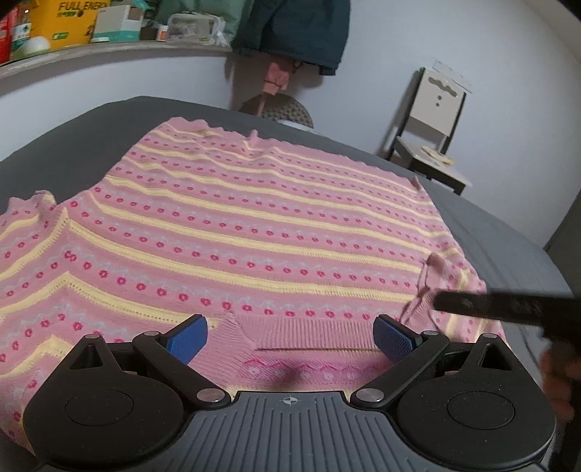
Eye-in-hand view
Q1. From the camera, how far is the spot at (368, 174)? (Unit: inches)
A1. 19.6 in.

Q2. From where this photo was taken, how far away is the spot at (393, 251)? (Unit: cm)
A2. 32.4 cm.

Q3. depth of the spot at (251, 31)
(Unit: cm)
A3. 96.5 cm.

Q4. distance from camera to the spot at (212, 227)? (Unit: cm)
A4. 25.9 cm.

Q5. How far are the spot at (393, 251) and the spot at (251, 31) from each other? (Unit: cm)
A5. 123.8 cm.

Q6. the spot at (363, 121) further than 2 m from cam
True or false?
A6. False.

